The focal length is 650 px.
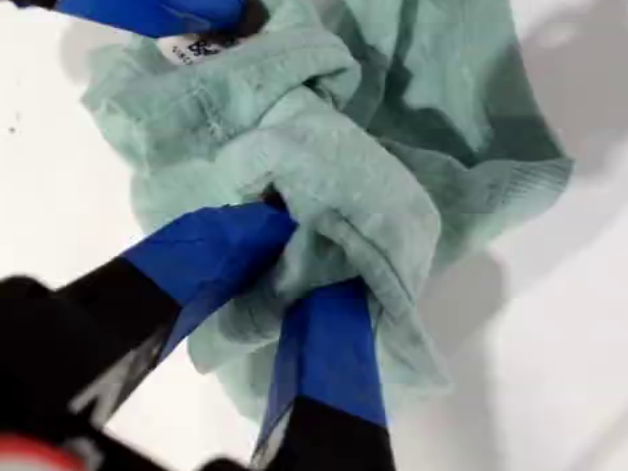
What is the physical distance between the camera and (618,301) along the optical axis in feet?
0.735

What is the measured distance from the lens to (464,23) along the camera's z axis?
217 mm

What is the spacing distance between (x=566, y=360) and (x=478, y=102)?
9.6 cm

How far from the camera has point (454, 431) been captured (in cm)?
24.9

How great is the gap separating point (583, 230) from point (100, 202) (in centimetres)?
20.9

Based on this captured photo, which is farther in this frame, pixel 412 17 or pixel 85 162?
pixel 85 162

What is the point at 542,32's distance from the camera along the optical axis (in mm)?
227

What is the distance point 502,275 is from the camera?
23.7 centimetres

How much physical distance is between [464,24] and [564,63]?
0.125 ft

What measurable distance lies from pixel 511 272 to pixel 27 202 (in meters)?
0.233

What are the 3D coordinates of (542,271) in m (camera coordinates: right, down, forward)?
(0.081, 0.013, 0.232)

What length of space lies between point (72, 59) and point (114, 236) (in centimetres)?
8.5

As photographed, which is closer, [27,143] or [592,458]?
[592,458]

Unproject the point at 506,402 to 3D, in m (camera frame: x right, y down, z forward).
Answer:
(0.071, 0.062, 0.241)

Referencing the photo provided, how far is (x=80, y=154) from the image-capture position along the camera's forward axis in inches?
12.16

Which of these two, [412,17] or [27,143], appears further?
[27,143]

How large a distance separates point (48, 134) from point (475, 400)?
0.230m

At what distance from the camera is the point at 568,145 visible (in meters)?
0.226

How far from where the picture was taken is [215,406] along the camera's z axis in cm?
29.2

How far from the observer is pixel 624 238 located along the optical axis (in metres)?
0.222

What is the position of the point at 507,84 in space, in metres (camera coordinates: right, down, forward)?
(0.063, -0.049, 0.214)
